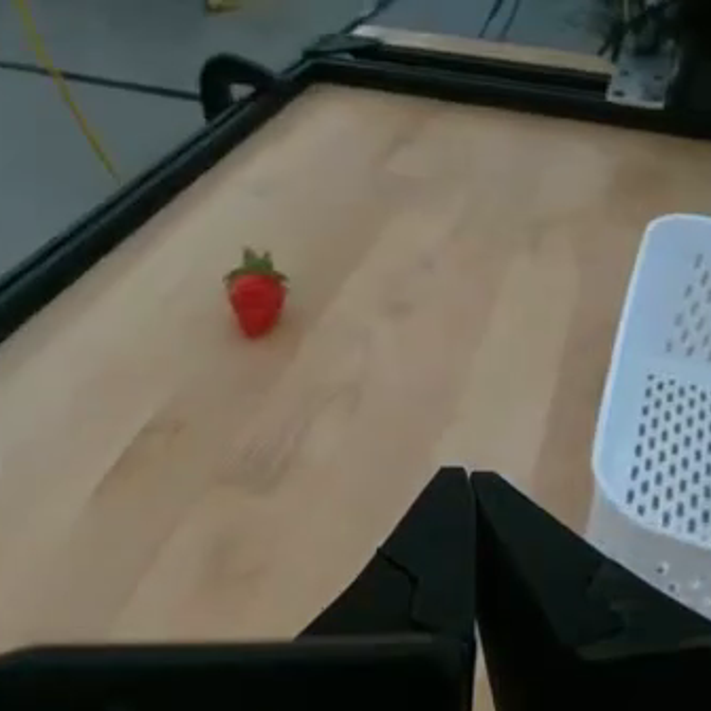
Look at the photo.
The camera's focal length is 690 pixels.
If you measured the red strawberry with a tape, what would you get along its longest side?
47 millimeters.

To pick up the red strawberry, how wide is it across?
29 millimeters.

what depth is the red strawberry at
370 millimeters.

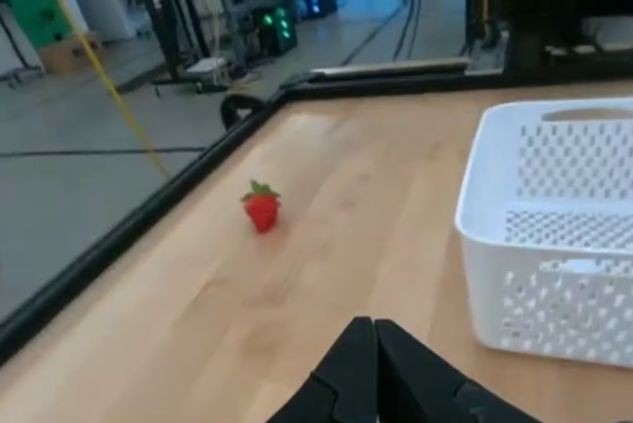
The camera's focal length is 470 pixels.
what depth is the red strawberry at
417 millimeters.

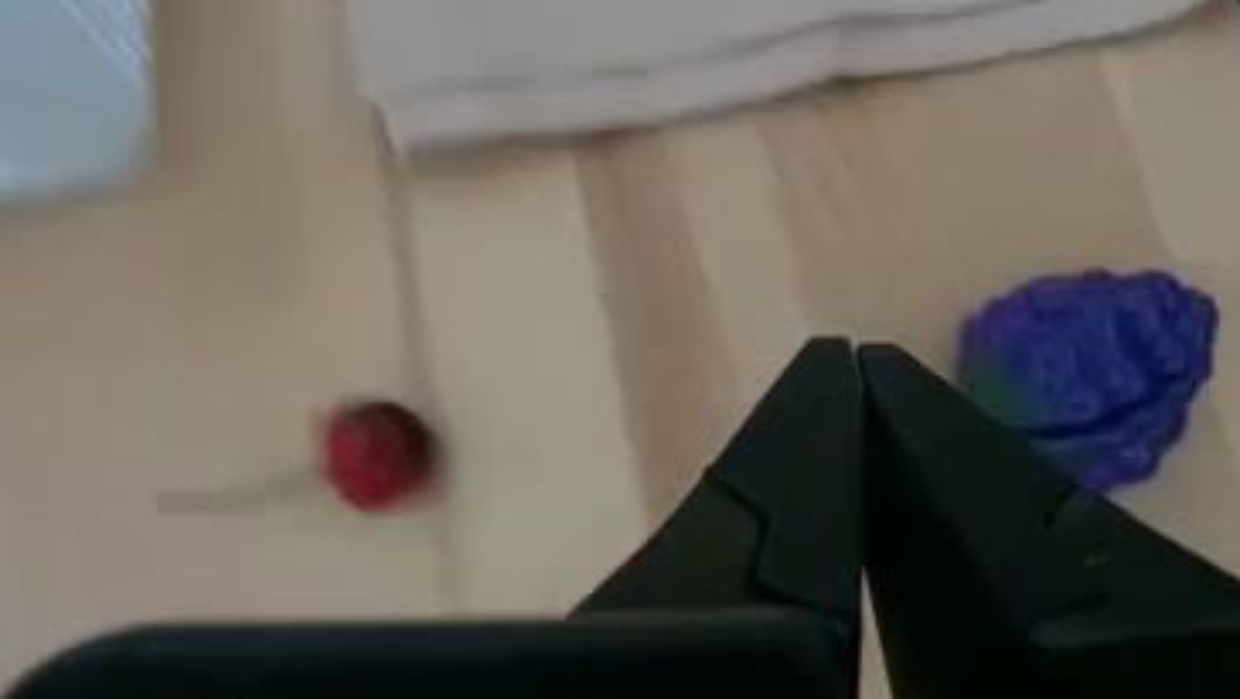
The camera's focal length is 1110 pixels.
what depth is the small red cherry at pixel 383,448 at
234 millimeters.

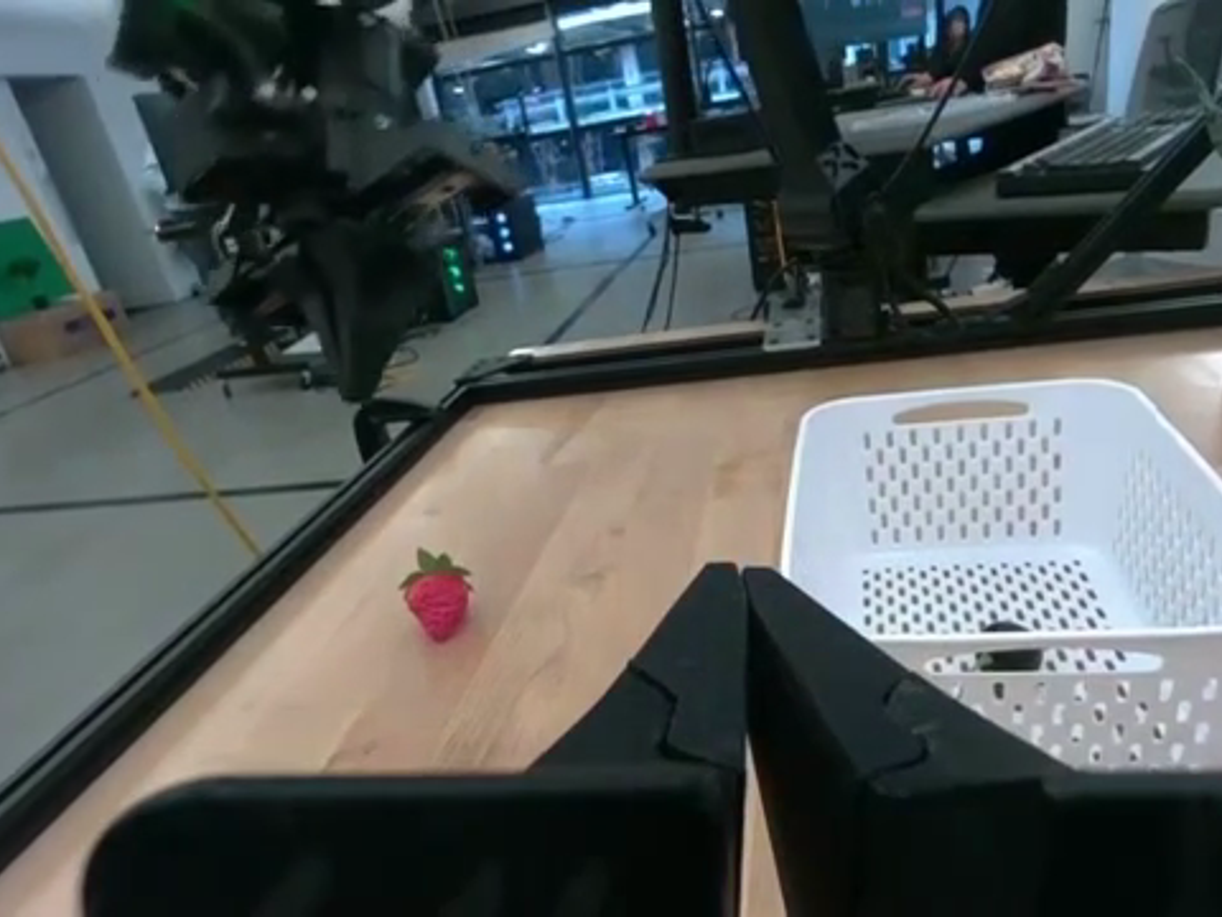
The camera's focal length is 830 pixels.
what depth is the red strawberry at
417 millimeters.

